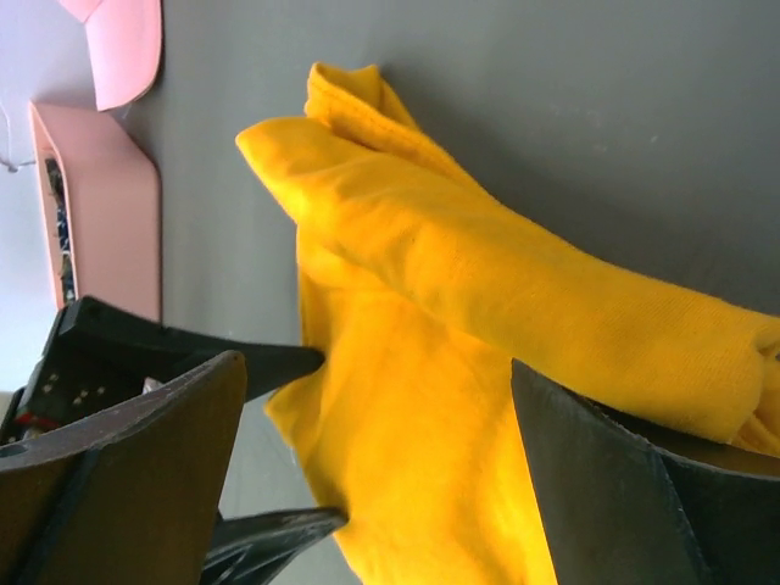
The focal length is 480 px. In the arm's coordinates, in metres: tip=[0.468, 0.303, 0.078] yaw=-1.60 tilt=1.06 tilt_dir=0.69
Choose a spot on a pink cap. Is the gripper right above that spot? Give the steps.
Pink cap: pixel (123, 27)
Going straight down, the gripper lands at: (443, 345)
Gap right in the image ~ -0.365 m
Gap up in the image ~ 0.206 m
Image right, in the arm's axes = (cos(yaw), sin(yaw)) = (cos(-1.60), sin(-1.60)) = (-0.029, -1.000)
Image up, in the arm's axes = (-sin(yaw), cos(yaw)) = (1.000, -0.029)
Move = gap right * image right + gap up * image up = -0.365 * (-0.029, -1.000) + 0.206 * (1.000, -0.029) = (0.217, 0.359) m
Goal = tip + move = (0.468, 0.303) + (0.217, 0.359) = (0.685, 0.662) m
Length of the move = sqrt(0.217**2 + 0.359**2) = 0.419 m
Lined up (within 0.02 m)? 0.419 >= 0.02, so no
